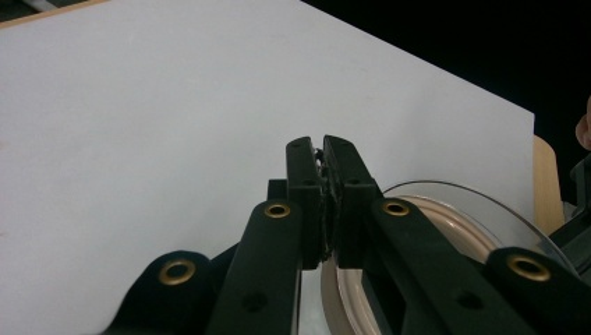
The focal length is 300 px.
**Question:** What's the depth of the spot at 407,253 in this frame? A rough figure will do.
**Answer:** 6 centimetres.

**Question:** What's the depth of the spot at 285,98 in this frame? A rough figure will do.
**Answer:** 31 centimetres.

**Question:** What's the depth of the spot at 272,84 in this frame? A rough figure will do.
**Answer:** 32 centimetres.

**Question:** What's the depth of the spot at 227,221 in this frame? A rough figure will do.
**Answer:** 21 centimetres.

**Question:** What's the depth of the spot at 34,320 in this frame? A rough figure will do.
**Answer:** 15 centimetres.

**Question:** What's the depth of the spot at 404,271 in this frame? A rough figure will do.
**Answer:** 6 centimetres.

